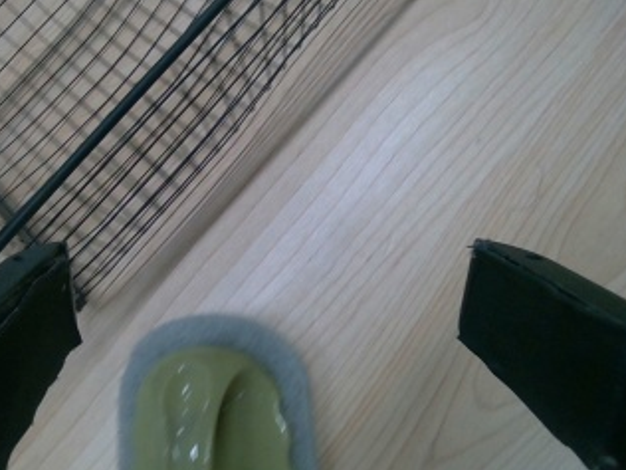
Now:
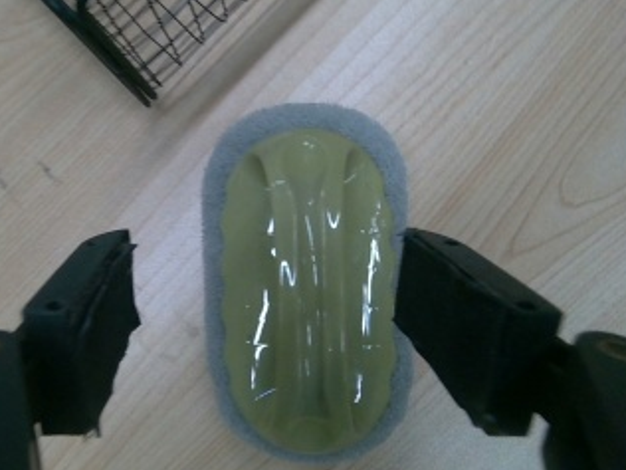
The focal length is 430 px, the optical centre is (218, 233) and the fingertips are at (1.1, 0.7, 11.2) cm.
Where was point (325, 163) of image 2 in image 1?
[205, 394]
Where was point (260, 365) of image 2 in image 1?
out of view
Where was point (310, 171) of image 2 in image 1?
[187, 403]
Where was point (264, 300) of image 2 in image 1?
out of view
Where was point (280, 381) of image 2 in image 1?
out of view
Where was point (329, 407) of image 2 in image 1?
out of view
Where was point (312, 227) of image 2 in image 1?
[181, 461]
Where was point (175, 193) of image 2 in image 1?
[104, 392]
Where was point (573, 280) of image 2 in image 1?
out of view
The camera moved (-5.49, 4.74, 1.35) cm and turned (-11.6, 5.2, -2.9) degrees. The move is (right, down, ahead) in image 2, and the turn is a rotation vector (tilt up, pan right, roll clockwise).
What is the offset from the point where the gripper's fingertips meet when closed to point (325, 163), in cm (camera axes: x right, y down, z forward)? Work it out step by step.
Match in image 1: (205, 394)
Lens distortion: small
Corrected for the turn = (205, 394) rotated by (11.6, -5.2, 2.9) degrees = (162, 300)
Shift in x = 162 - 325 = -163 px
Pixels from centre = 162 - 218 = -56 px
Depth = (focal length · move right - pixels from centre · move ahead) / shift = (430 · (-5.49) - (-56) · 1.35) / (-163) = (-2360.7 - (-75.6)) / (-163) = -2285.1 / (-163) = 14.0 cm
Right of the camera = (x - centre x) · depth / focal length = (325 - 218) · 14.0 / 430 = 3.5 cm
Down from the camera = (y - centre y) · depth / focal length = (163 - 233) · 14.0 / 430 = -2.3 cm
Offset = (right, down, depth) - fingertips = (3.5, -2.3, 14.0) - (1.1, 0.7, 11.2) = (2.4, -3.0, 2.8) cm
Would closing now pinch that exact spot? no
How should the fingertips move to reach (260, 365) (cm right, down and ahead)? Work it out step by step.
Match in image 1: out of view, so can't triangulate
Depth by eye ≈ 15.1 cm
Right of the camera = (x - centre x) · depth / focal length = (260 - 218) · 15.1 / 430 = 1.5 cm
Down from the camera = (y - centre y) · depth / focal length = (365 - 233) · 15.1 / 430 = 4.6 cm
Offset = (right, down, depth) - fingertips = (1.5, 4.6, 15.1) - (1.1, 0.7, 11.2) = (0.4, 3.9, 3.9) cm
Would closing now pinch that exact spot? no
